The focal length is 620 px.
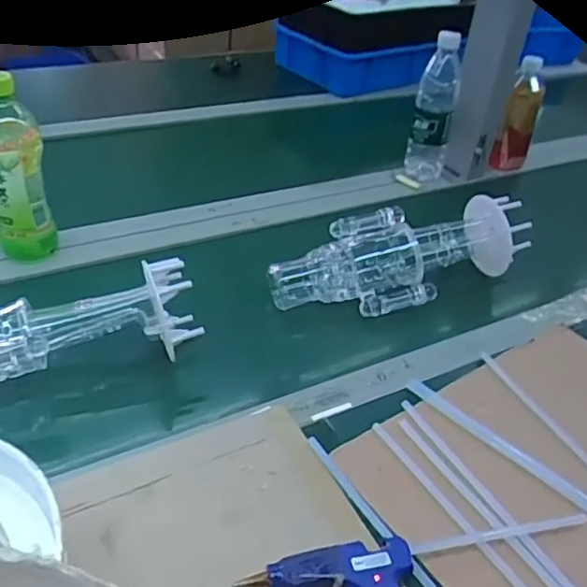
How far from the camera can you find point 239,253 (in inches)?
30.42

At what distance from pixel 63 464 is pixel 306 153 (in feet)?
2.97

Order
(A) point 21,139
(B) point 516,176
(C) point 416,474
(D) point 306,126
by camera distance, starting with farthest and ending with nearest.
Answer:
(D) point 306,126 → (B) point 516,176 → (A) point 21,139 → (C) point 416,474

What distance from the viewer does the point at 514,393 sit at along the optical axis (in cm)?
62.3

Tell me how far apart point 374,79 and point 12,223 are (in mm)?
819

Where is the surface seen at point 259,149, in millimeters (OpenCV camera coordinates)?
(-79, -335, 1431)

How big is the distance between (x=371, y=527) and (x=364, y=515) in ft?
0.04

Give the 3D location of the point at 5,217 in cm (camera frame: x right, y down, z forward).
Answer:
(-33.9, -8.9, 72.4)

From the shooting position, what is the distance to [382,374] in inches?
26.02

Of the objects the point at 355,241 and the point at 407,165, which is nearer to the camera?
the point at 355,241

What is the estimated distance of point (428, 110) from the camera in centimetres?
99.2

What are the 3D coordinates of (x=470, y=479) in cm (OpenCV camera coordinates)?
(15.7, 16.5, 54.6)

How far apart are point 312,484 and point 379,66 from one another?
0.96 metres

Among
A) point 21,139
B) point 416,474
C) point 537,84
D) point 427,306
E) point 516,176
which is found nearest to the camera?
point 416,474

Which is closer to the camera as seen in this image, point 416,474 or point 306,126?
point 416,474

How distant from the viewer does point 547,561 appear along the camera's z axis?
487mm

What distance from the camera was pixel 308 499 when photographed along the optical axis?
0.52m

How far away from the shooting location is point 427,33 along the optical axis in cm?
114.1

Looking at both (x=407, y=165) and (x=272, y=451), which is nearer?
(x=272, y=451)

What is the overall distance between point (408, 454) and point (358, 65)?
94.5 cm

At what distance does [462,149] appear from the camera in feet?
3.40

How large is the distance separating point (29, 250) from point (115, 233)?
117 millimetres

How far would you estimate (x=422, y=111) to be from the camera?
39.18 inches
